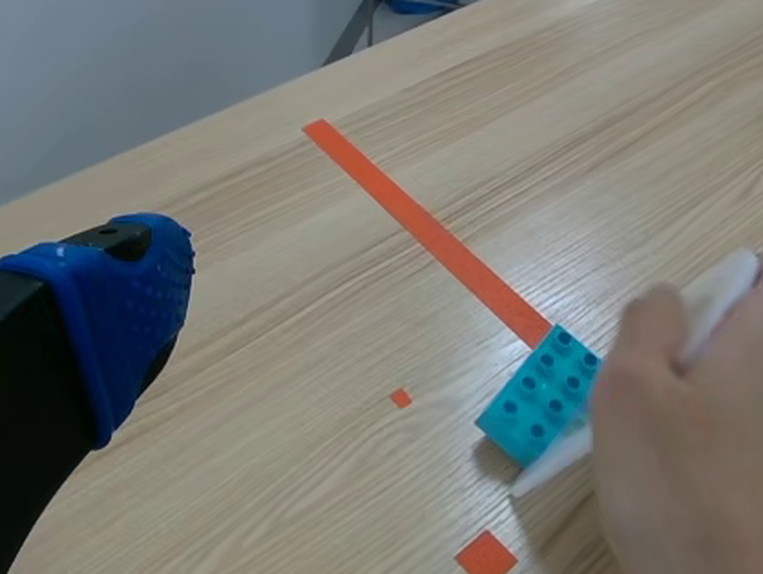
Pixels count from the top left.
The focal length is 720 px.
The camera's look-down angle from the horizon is 49°.
